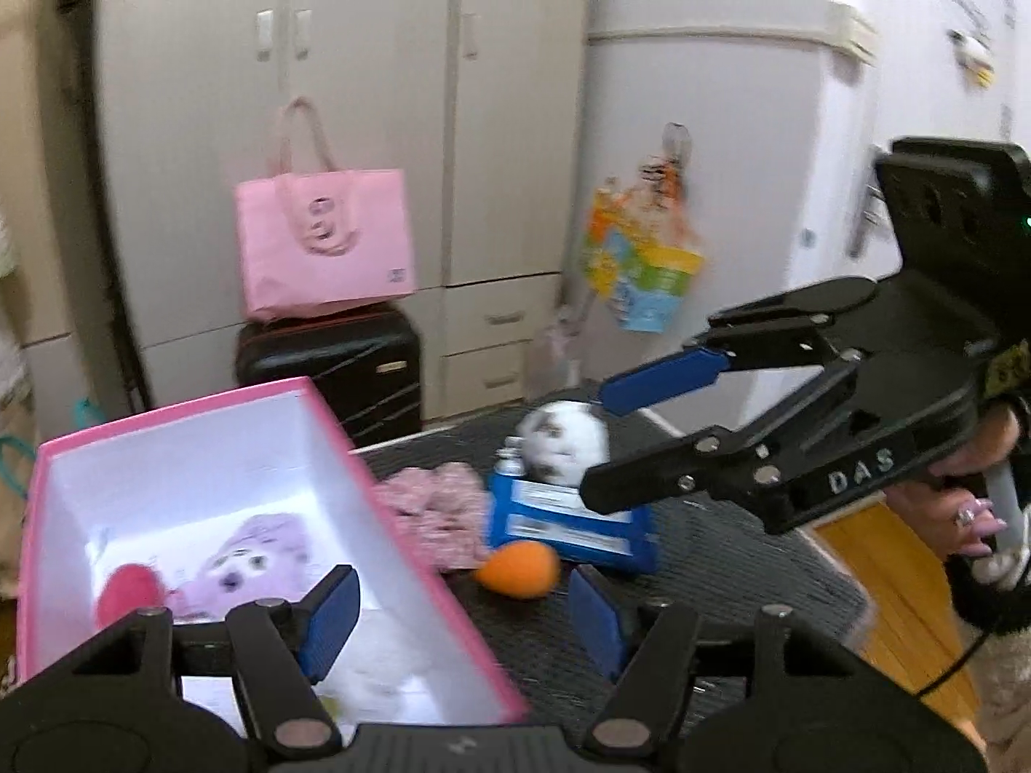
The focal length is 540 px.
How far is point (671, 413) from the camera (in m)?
1.124
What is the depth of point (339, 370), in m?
0.963
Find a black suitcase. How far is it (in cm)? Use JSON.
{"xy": [336, 379], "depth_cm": 97.0}
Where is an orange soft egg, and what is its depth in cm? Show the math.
Location: (518, 570)
Endpoints: (486, 558), (557, 580)
Apparent size = √((557 - 486)² + (580 - 558)²) = 74 px
Real size ≈ 5.1 cm
Depth = focal length × real size / apparent size = 540 × 5.1 / 74 = 37.2 cm
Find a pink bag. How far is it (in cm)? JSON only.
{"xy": [325, 241], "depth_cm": 91.9}
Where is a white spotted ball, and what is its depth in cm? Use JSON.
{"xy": [565, 441], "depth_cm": 41.9}
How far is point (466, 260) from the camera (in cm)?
121.7
